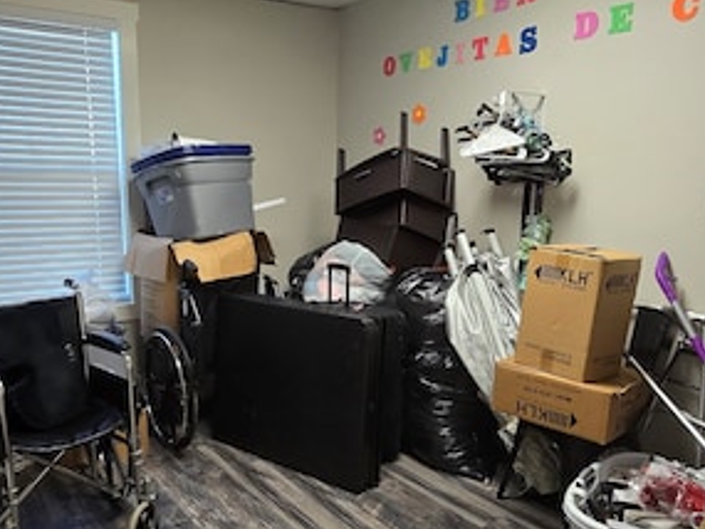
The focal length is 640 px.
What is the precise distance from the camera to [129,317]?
10.3ft

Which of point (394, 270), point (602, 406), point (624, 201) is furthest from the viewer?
point (394, 270)

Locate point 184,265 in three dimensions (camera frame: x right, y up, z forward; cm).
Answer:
(-72, -1, 266)

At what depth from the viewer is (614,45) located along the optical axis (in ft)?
8.25

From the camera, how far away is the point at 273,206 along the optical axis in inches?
136

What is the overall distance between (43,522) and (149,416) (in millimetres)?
638

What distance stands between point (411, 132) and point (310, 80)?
0.70m

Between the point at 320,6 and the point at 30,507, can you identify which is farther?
the point at 320,6

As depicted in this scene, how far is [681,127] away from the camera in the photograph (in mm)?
2379

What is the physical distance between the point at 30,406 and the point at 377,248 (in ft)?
5.59

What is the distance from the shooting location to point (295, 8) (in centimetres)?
351

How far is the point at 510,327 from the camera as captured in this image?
2.48 meters

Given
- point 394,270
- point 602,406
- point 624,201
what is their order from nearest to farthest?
point 602,406
point 624,201
point 394,270

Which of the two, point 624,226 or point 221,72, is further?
point 221,72

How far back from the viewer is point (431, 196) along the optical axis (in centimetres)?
306

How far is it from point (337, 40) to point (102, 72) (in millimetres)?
1358

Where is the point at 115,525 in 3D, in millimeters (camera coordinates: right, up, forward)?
(-843, -920, 2179)

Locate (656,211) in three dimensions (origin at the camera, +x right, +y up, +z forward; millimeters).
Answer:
(1100, 192, 2475)

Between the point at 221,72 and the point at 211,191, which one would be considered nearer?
the point at 211,191

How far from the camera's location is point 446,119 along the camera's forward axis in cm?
315

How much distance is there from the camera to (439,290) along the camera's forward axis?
2.68m

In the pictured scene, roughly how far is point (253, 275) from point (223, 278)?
0.83ft

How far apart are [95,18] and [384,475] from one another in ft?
7.83
